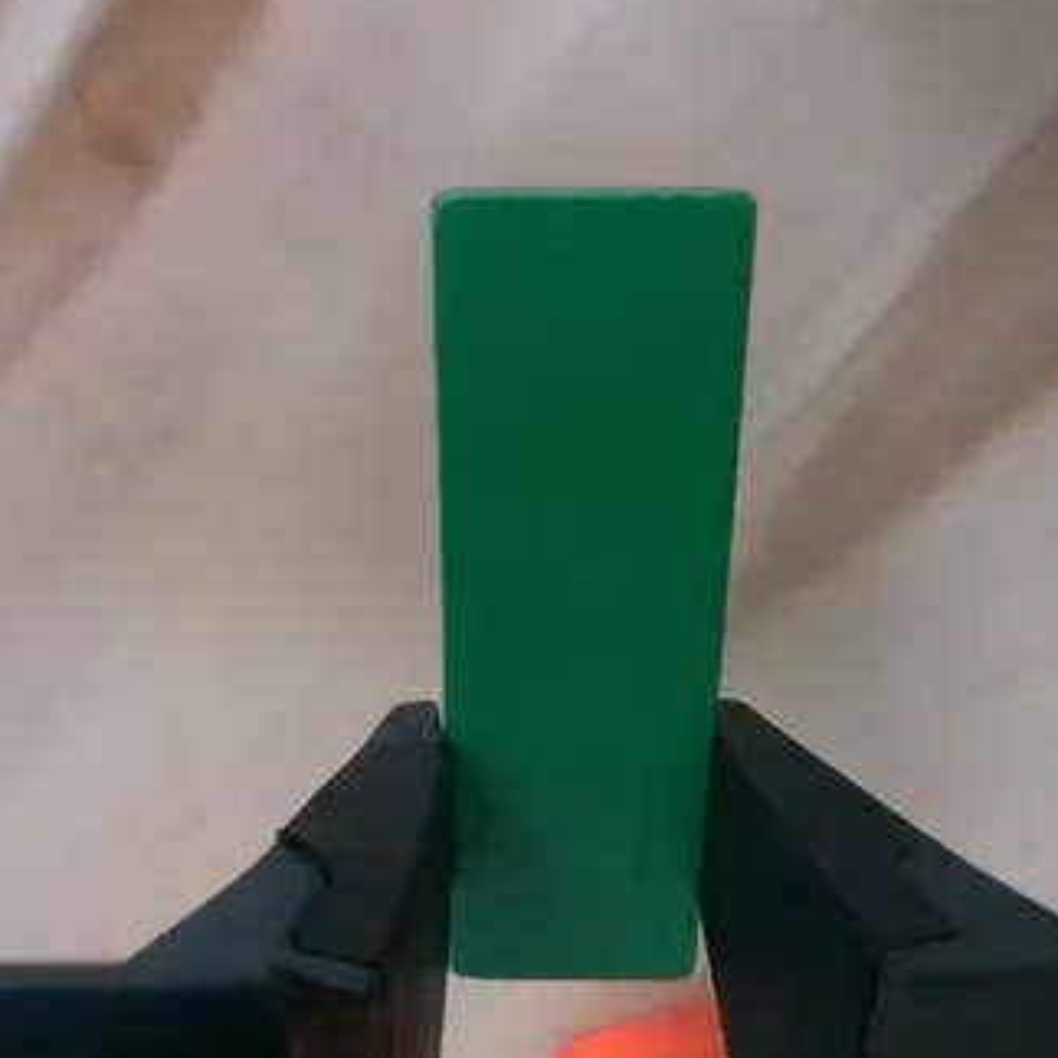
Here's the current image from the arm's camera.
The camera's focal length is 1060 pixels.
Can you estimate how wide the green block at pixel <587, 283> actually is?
2.3 centimetres
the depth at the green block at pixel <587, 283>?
Approximately 8.0 centimetres.
